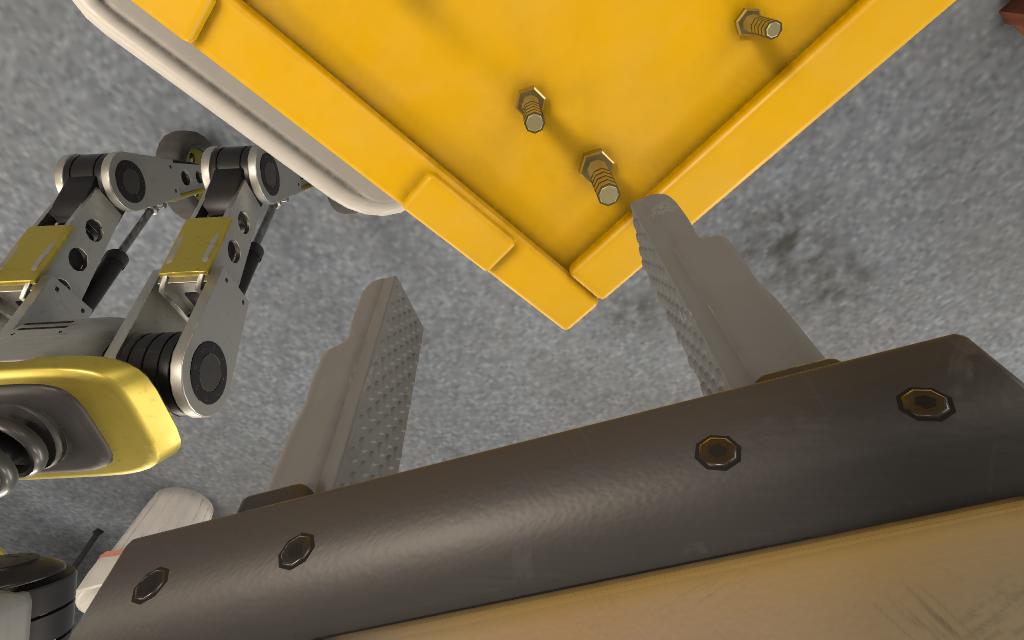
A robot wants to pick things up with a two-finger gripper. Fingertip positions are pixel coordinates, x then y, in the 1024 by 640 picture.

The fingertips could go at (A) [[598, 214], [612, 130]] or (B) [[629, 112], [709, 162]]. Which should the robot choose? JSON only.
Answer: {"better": "A", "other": "misses"}

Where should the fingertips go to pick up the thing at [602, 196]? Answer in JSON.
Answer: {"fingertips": [[597, 207], [602, 138]]}

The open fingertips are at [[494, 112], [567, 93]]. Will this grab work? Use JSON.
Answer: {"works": true}

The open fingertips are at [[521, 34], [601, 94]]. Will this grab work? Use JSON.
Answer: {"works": false, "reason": "misses"}

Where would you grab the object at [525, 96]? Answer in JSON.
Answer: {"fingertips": [[525, 75], [536, 135]]}

